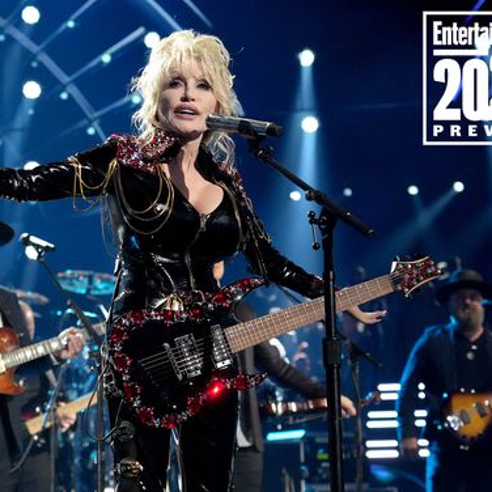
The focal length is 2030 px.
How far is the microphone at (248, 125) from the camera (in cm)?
676.1
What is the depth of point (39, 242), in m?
11.77
